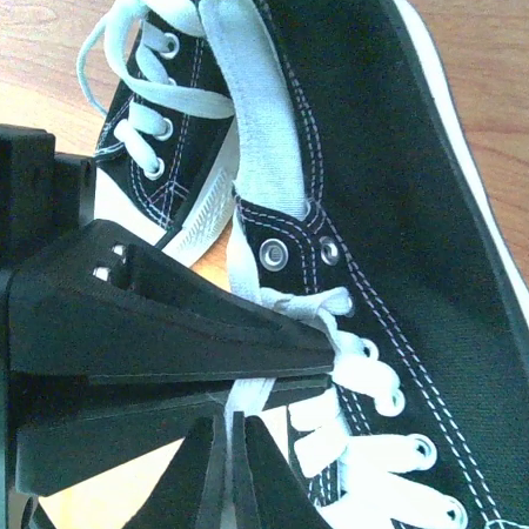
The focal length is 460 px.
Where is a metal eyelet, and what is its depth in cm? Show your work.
Pixel: (273, 252)
Endpoints: (273, 239), (273, 270)
Size in the image = 270 - 239 = 31 px
Actual size ~ 1.0 cm
Distance = focal length * actual size / size in the image = 460 * 1.0 / 31 = 14.8 cm
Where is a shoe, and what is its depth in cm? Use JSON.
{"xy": [448, 446], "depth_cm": 12.9}
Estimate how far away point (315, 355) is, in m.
0.119
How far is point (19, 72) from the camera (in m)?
0.357
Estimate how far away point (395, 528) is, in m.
0.128
